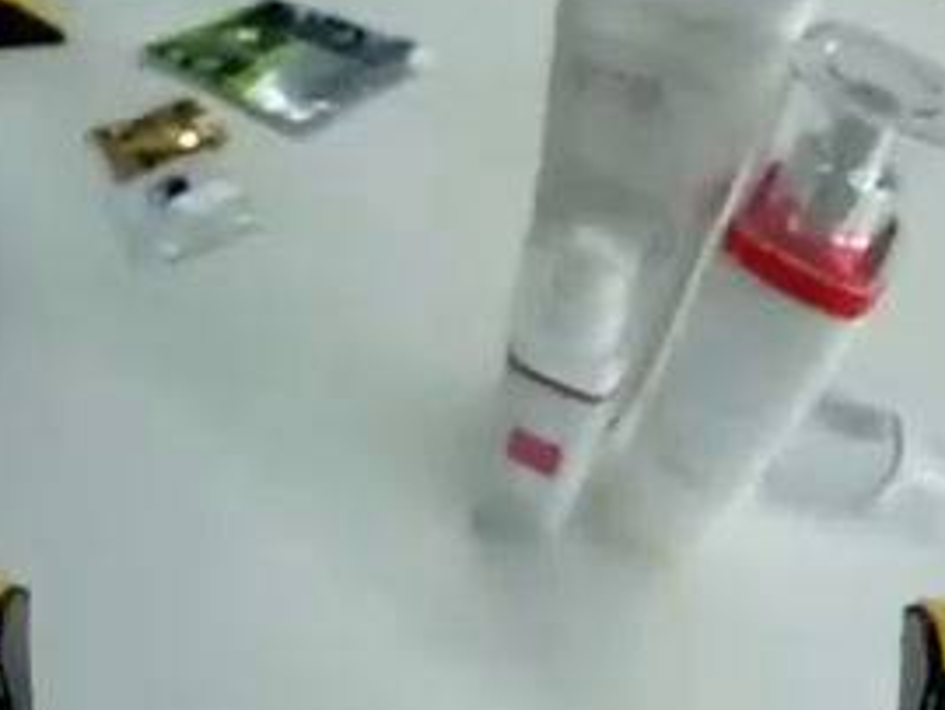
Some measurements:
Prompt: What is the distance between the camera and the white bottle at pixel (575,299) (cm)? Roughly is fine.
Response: 16 centimeters from the camera.

